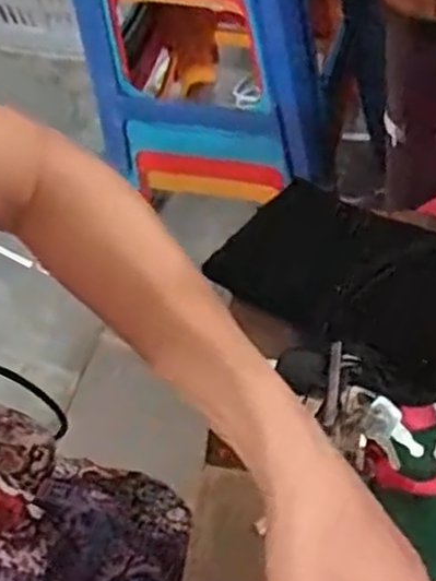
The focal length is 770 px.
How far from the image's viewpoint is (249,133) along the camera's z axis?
1033mm

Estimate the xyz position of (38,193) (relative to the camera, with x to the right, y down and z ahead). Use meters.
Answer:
(-0.089, -0.049, 0.411)

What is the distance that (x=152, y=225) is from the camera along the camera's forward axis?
0.400 meters

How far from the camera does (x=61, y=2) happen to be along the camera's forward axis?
143.0 centimetres

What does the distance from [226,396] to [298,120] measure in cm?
75.0

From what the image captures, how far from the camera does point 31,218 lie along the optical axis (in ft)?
1.368

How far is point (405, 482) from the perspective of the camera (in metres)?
0.418

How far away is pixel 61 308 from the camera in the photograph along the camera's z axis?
1.250 meters

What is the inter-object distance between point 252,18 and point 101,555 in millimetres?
638

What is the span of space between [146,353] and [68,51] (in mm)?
1249

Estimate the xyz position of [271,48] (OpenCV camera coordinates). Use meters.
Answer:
(0.068, -0.294, 0.947)

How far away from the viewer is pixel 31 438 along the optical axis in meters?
0.488

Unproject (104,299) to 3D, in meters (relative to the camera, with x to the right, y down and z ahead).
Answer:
(-0.056, 0.005, 0.404)

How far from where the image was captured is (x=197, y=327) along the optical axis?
368mm

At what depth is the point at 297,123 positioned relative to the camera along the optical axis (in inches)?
40.91
